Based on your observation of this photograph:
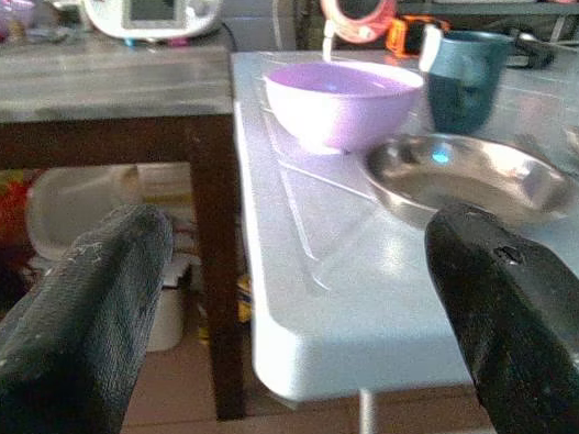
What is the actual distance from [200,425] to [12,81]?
2.437 ft

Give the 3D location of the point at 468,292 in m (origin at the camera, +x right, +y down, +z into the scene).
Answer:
(0.033, 0.014, 0.082)

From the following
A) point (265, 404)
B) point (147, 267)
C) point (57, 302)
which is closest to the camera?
point (57, 302)

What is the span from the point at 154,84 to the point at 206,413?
70.3cm

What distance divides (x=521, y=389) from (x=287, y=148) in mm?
358

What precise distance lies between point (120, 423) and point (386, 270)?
0.20 m

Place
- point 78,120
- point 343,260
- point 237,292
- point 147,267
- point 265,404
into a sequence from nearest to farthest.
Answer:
point 147,267 → point 343,260 → point 78,120 → point 237,292 → point 265,404

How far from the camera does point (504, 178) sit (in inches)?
13.48

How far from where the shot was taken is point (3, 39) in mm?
889

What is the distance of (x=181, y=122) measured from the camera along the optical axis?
1.864 feet

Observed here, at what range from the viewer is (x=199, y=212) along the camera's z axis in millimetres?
660

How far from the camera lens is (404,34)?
78.1cm

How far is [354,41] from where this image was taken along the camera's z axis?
83.1 cm

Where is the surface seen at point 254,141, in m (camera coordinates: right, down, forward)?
(-0.035, -0.074, 0.431)

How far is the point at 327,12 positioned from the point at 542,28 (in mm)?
467

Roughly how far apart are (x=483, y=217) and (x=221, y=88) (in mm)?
556

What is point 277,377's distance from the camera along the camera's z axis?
22.0 centimetres

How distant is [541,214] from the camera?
293 millimetres

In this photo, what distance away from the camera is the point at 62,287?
0.06m

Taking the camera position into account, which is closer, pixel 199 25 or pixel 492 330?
pixel 492 330

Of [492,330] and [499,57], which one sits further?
[499,57]

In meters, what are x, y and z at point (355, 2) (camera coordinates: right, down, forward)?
(0.119, -0.388, 0.794)

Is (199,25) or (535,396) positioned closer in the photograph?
(535,396)
